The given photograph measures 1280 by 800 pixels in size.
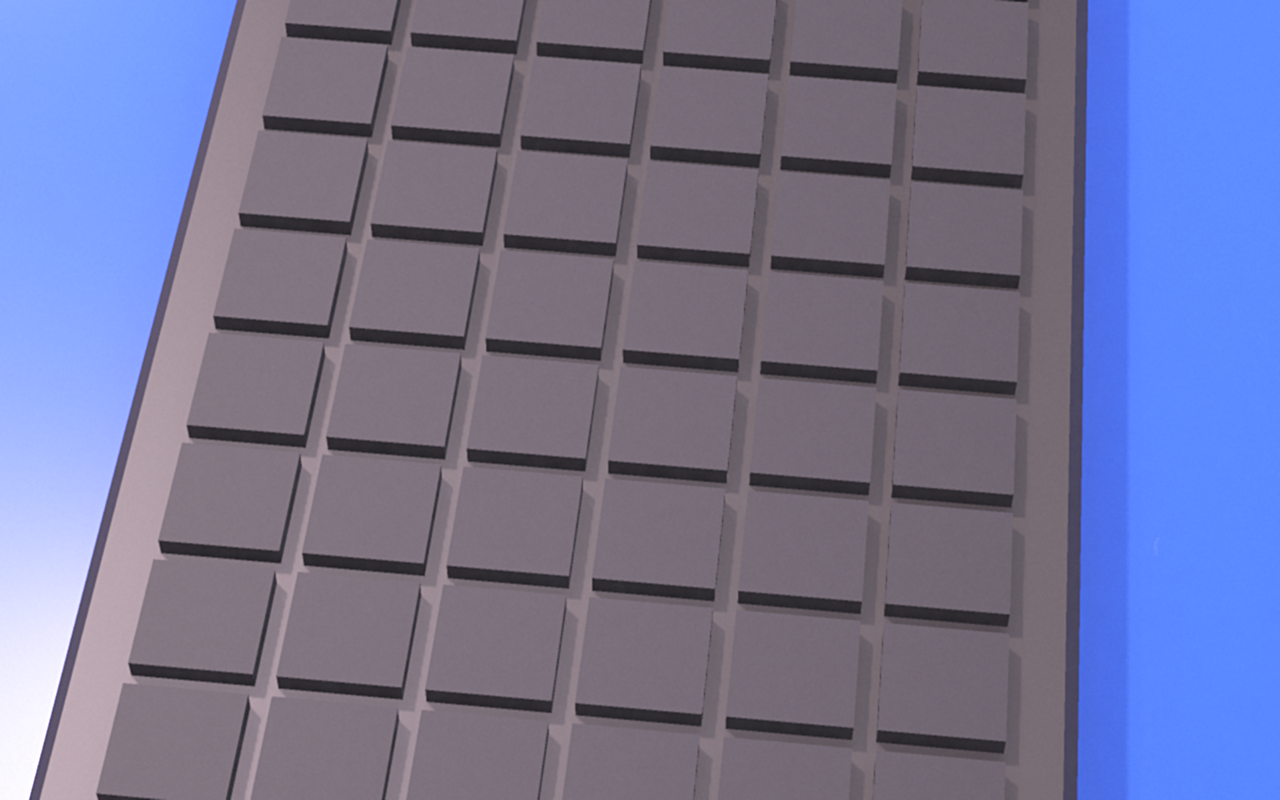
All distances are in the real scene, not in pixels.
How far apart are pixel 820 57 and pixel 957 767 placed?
0.401 ft

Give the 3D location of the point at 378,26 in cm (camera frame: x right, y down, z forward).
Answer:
(-3.9, -5.6, 44.3)

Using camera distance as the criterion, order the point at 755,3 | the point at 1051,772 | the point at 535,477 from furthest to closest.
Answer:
1. the point at 755,3
2. the point at 535,477
3. the point at 1051,772

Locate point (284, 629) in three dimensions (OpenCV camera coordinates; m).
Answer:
(-0.046, 0.030, 0.381)

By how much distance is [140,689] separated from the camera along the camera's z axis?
1.219ft

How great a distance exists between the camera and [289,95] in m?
0.434

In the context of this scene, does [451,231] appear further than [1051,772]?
Yes

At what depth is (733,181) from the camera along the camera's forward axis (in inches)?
16.70

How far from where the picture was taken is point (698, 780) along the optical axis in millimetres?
367

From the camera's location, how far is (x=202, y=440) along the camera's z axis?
1.310 ft

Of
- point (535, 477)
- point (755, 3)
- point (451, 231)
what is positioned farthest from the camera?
point (755, 3)

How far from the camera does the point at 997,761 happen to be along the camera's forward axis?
36.9 cm

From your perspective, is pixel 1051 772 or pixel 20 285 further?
pixel 20 285

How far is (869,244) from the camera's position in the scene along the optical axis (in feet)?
1.368

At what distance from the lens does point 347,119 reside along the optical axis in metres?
0.431

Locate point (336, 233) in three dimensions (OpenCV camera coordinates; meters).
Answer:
(-0.043, -0.024, 0.422)

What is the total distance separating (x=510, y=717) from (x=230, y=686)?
3.6cm

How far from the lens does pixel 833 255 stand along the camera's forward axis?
416 mm

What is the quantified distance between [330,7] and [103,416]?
7.3 cm

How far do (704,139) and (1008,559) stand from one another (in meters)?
0.083

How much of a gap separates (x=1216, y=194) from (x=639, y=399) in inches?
4.06

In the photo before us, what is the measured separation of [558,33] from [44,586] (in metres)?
0.113

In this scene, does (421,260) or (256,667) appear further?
(421,260)
